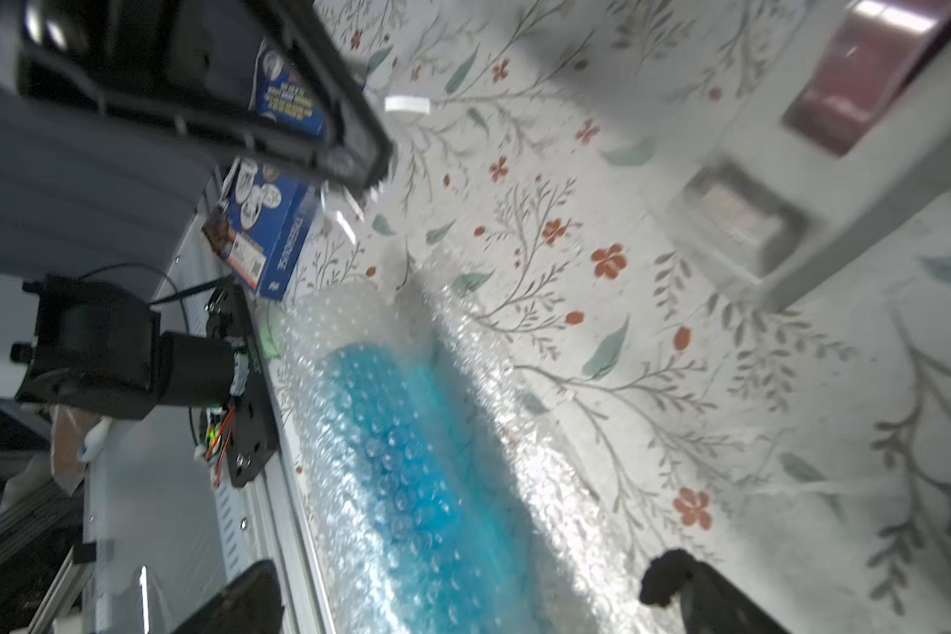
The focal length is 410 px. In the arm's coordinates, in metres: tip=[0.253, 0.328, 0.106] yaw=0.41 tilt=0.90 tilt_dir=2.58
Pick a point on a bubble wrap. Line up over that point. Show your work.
Bubble wrap: pixel (492, 619)
Going straight down, the gripper lands at: (619, 532)
Gap right in the image ~ -0.046 m
Gap up in the image ~ -0.032 m
Image right, in the arm's axes = (cos(yaw), sin(yaw)) = (cos(0.41), sin(0.41)) = (0.917, 0.399)
Image up, in the arm's axes = (-sin(yaw), cos(yaw)) = (-0.399, 0.917)
Move = gap right * image right + gap up * image up = -0.046 * (0.917, 0.399) + (-0.032) * (-0.399, 0.917) = (-0.029, -0.048) m
Target = tip + move = (0.253, 0.328) + (-0.029, -0.048) = (0.224, 0.280) m
Length of the move = sqrt((-0.029)**2 + (-0.048)**2) = 0.056 m
Lined up before the move (within 0.02 m)? 0.056 >= 0.02, so no
